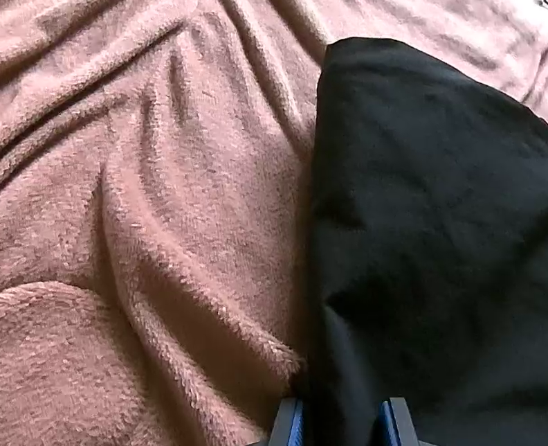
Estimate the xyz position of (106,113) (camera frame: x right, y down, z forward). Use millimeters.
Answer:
(-56, -38, 131)

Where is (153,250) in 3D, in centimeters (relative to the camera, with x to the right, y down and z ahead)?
(-3.2, 0.6, 11.0)

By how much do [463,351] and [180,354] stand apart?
0.10 metres

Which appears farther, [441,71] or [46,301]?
[441,71]

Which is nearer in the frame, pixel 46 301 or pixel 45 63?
pixel 46 301

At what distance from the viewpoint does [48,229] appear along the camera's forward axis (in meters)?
0.11

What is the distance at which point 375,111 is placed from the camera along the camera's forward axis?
0.14m

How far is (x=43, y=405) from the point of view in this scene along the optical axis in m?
0.09

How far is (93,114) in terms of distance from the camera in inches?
5.05

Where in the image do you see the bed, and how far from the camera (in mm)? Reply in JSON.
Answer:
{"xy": [58, 96], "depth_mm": 120}

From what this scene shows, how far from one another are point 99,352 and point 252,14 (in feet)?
0.50

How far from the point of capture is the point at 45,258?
0.10m

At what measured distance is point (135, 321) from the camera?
103 millimetres

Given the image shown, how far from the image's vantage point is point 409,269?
0.13m

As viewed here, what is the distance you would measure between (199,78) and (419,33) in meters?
0.16

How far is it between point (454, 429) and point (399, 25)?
223 mm

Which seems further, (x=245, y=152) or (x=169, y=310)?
(x=245, y=152)

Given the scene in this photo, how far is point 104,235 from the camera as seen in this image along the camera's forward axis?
0.12 m
